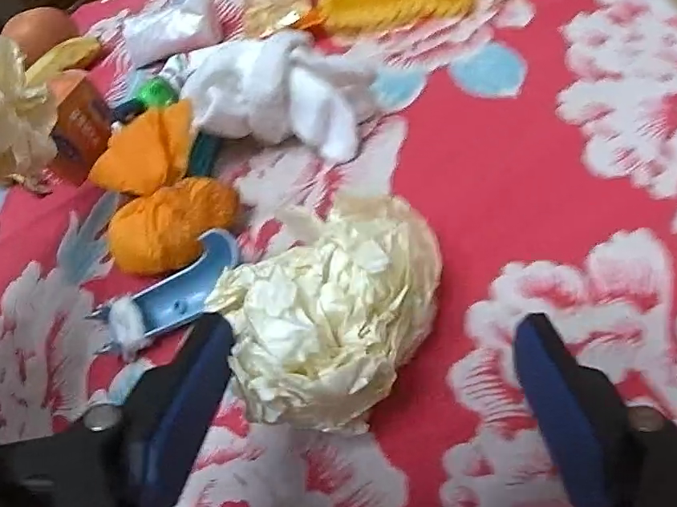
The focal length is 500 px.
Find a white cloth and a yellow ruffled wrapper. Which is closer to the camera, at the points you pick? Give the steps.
White cloth: at (270, 91), depth ≈ 18.4 cm
Yellow ruffled wrapper: at (328, 315), depth ≈ 11.8 cm
Depths: 11.8 < 18.4
Answer: yellow ruffled wrapper
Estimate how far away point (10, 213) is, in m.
0.255
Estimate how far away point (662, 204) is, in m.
0.147
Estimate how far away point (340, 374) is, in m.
0.111
